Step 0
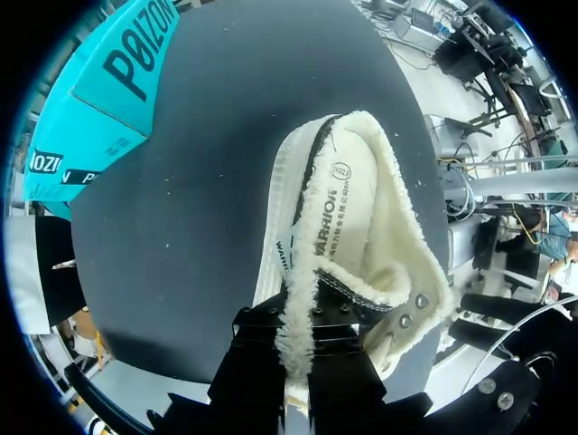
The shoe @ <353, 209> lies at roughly 5 inches from the camera.
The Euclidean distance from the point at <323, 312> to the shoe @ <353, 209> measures 3 inches.
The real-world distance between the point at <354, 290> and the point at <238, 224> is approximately 6 inches.
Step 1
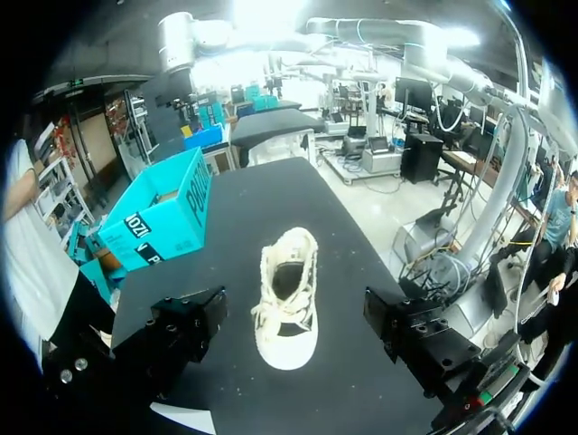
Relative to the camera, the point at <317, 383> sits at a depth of 8 inches.
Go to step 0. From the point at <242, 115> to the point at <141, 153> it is 6 inches.
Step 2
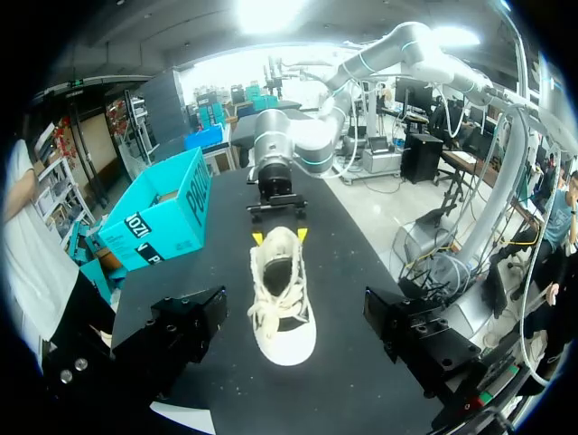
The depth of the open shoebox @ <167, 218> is 14 inches.
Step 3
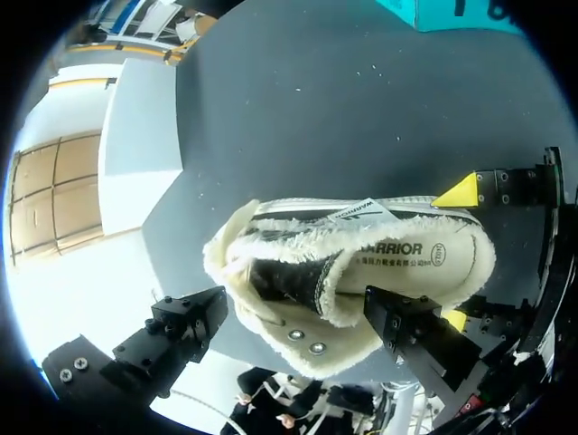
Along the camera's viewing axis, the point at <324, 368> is 3 inches out.
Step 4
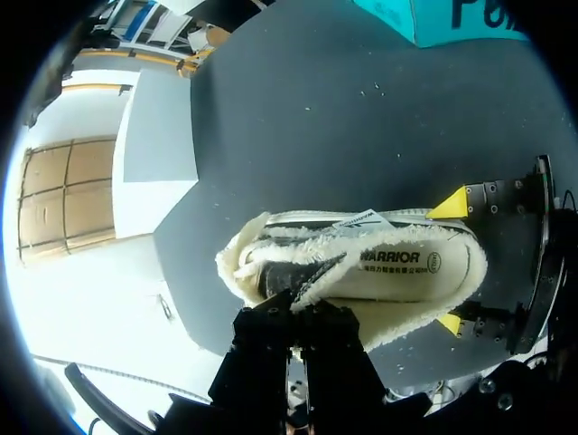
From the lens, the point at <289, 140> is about 8 inches away.
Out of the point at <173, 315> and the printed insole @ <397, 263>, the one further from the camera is the point at <173, 315>.
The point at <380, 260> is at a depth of 6 inches.
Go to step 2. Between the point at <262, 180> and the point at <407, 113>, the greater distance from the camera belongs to the point at <407, 113>.
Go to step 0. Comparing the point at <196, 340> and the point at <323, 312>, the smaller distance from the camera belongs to the point at <323, 312>.
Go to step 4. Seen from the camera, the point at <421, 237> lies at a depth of 5 inches.
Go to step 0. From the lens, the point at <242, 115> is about 8 inches away.
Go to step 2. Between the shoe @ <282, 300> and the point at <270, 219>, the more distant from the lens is the point at <270, 219>.
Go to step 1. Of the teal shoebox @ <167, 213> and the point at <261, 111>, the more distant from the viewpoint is the point at <261, 111>.
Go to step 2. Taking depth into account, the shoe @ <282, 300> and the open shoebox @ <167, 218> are 12 inches apart.
